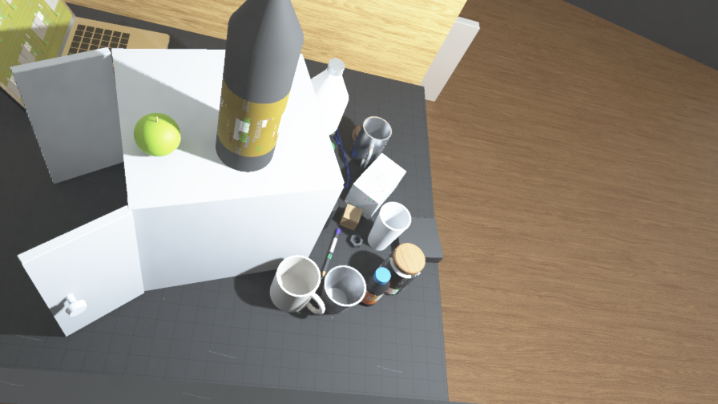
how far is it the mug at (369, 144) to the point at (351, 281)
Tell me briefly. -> Just about 32.4 centimetres.
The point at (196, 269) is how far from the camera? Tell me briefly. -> Close to 91.0 centimetres.
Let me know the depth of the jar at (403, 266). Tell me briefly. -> Maybe 97.4 centimetres.
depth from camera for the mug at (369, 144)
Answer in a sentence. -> The camera is 114.9 centimetres from the mug at (369, 144).
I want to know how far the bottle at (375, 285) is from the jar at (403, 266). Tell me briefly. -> Estimated: 6.5 centimetres.
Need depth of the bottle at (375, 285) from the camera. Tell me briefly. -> 96.9 centimetres or so.
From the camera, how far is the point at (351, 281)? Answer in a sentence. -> It's roughly 100.4 centimetres from the lens.
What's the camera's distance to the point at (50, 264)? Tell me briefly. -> Roughly 64.6 centimetres from the viewpoint.
